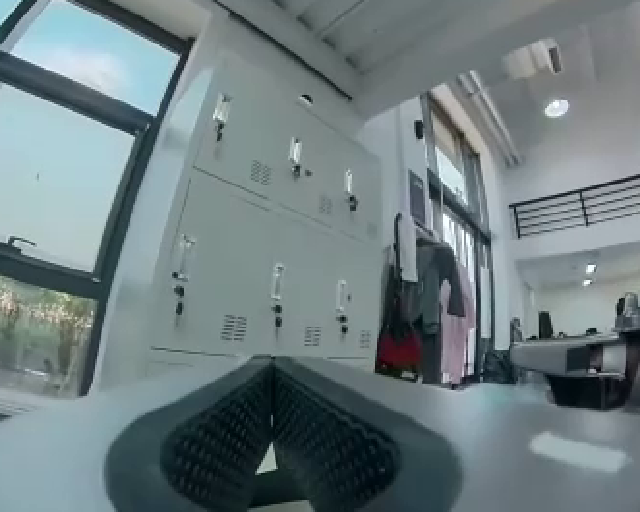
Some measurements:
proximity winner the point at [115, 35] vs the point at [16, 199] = point at [16, 199]
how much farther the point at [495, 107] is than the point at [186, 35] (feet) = 12
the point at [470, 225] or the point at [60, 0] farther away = point at [470, 225]
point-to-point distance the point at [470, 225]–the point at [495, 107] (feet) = 8
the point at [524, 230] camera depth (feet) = 21
